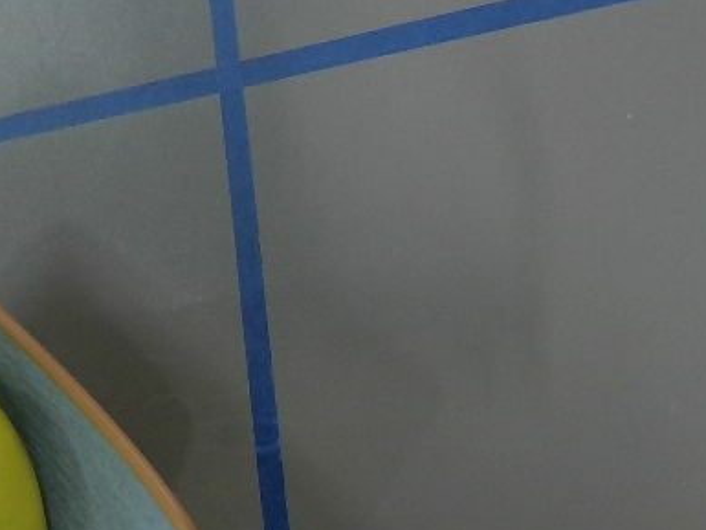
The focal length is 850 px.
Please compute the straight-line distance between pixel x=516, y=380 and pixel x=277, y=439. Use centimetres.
~9.0 centimetres
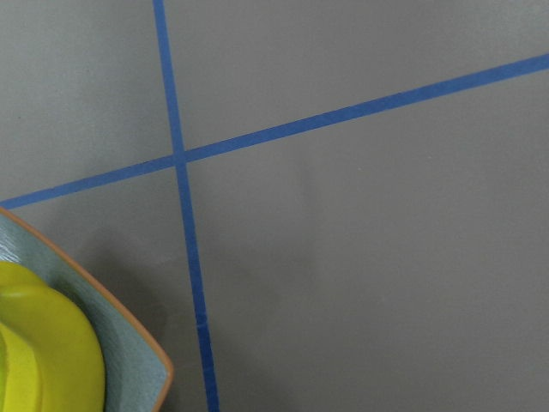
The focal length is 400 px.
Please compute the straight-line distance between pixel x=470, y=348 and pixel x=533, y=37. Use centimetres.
~21.4 centimetres
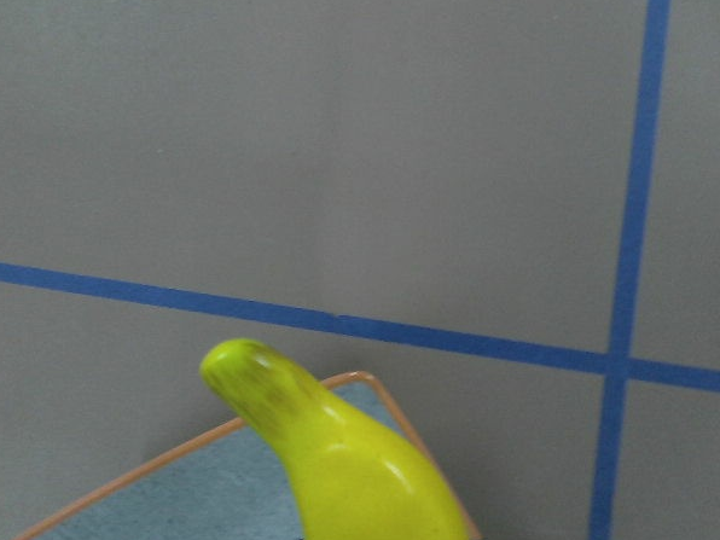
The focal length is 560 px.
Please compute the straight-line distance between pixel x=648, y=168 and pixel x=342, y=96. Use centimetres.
~15.2 centimetres
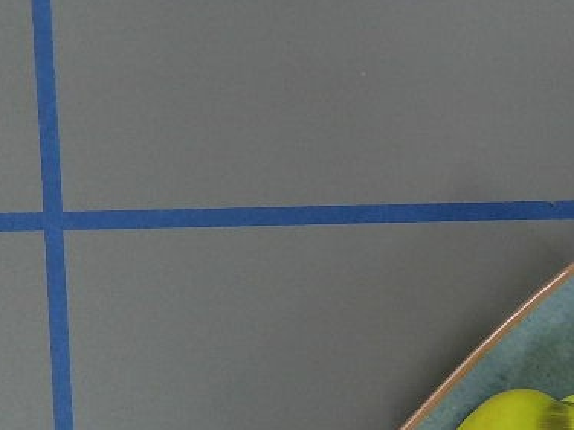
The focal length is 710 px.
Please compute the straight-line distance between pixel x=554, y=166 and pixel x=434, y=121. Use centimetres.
~7.1 centimetres
